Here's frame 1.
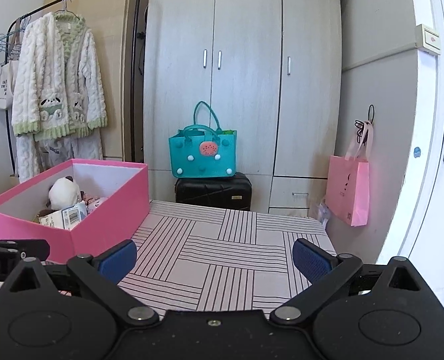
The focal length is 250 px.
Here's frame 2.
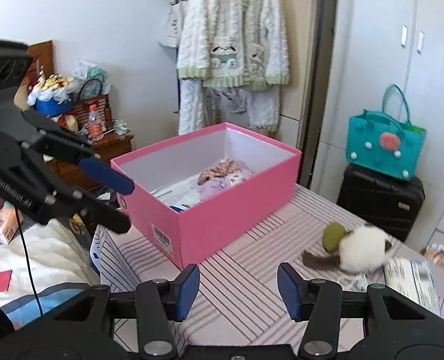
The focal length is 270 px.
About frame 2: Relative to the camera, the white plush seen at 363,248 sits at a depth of 351mm.
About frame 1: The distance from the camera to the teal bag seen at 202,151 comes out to 1098mm.
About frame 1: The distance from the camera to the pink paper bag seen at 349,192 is 944mm.
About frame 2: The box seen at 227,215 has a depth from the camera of 397mm.
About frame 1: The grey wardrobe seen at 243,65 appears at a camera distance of 1163mm.
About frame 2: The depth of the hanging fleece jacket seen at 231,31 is 1073mm.
